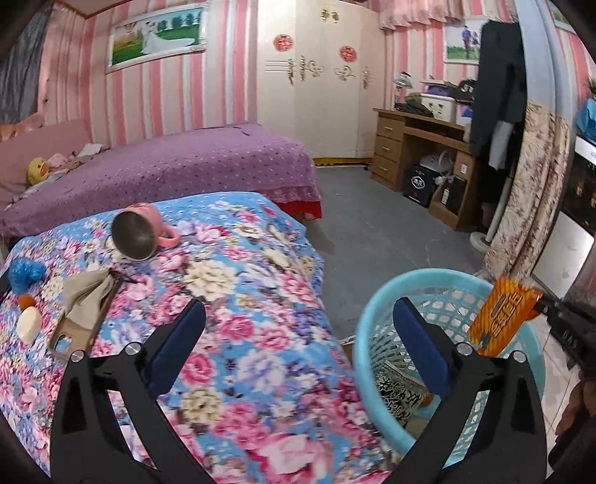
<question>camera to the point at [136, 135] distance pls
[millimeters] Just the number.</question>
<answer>2125</answer>
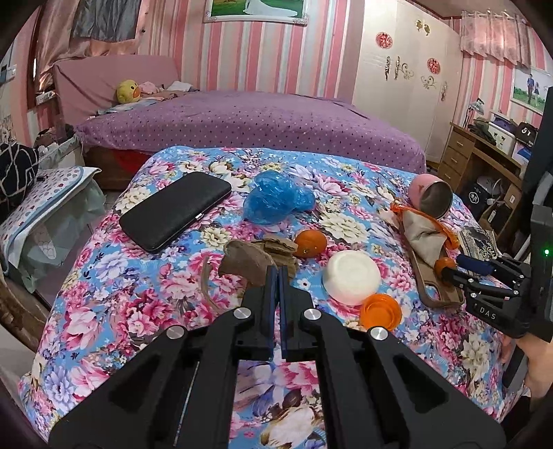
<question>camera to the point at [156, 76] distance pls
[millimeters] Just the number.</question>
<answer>1681</answer>
